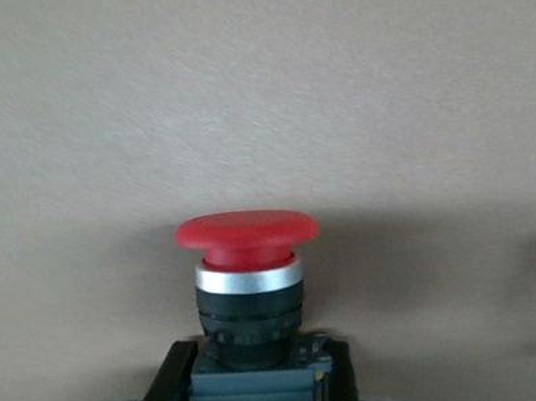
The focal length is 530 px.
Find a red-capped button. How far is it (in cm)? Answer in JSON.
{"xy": [242, 242], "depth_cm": 13.4}
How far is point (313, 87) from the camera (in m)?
0.16
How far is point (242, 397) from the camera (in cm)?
13.2
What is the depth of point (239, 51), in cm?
16.4
